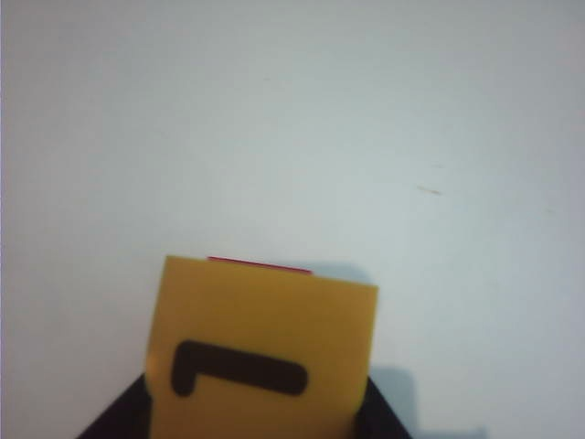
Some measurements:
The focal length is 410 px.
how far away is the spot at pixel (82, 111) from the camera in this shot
11.7 in

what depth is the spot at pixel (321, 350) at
3.5 in

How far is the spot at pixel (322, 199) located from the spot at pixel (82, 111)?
7.2 in

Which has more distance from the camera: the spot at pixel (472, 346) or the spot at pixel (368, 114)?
the spot at pixel (368, 114)

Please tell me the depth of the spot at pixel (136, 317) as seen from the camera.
9.4 in

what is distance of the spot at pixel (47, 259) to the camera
10.0 in

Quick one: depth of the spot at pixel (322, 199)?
10.2 in

